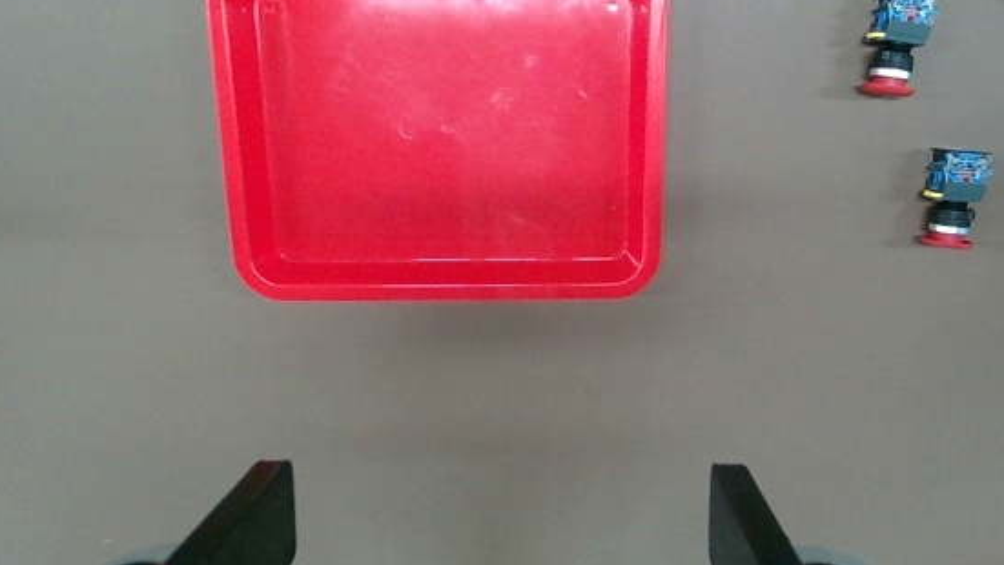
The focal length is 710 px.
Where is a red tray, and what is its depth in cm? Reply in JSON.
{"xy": [443, 113], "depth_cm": 55.2}
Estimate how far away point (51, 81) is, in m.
0.544
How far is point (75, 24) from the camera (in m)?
0.535
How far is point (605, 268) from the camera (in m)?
0.573
